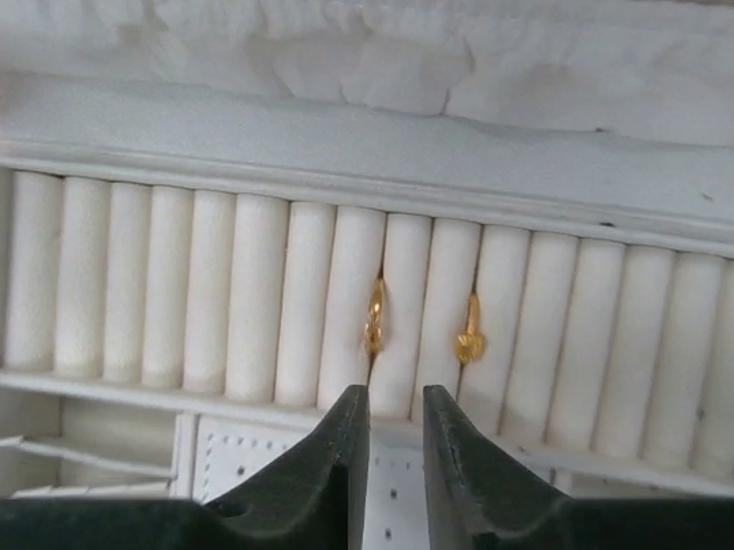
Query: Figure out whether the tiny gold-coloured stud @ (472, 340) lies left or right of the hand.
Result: Right
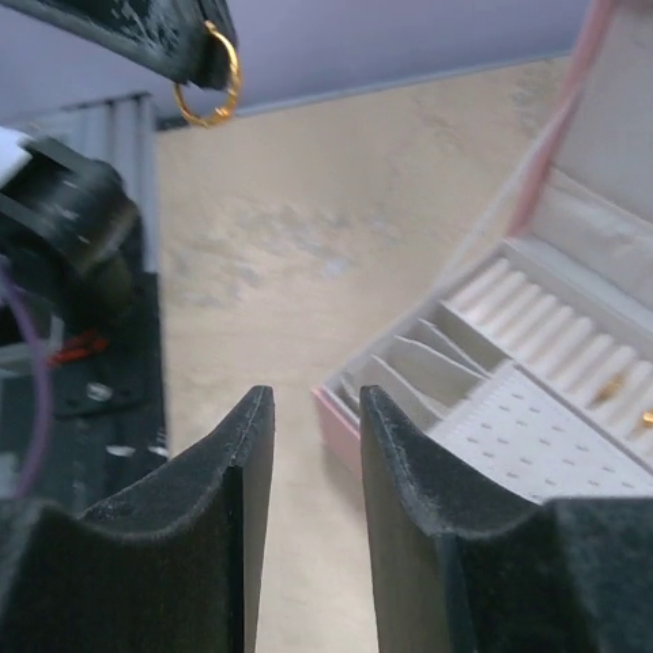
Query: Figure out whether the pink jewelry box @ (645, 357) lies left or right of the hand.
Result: Right
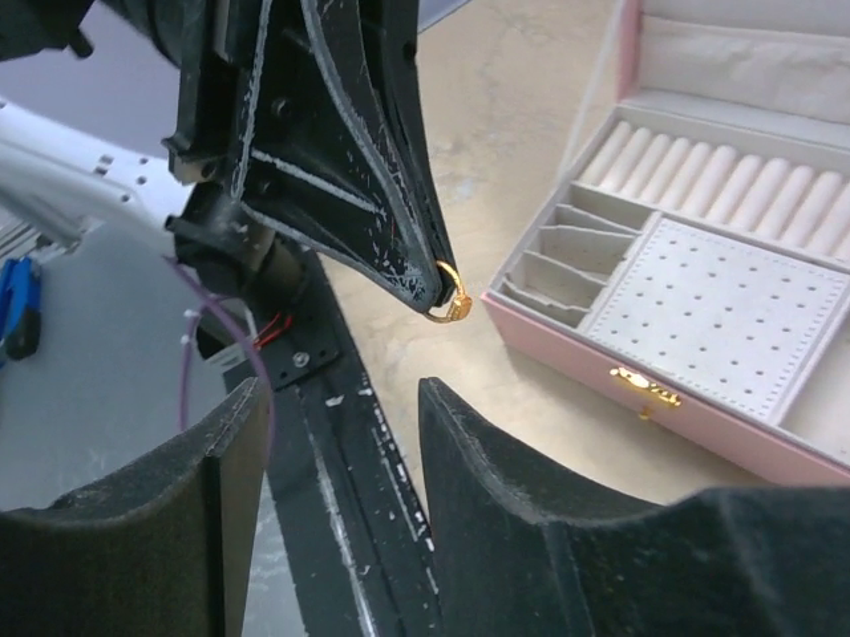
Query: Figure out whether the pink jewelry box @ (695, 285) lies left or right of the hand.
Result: Right
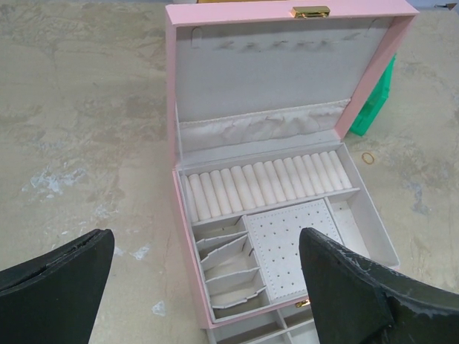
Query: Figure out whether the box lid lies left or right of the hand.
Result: Right
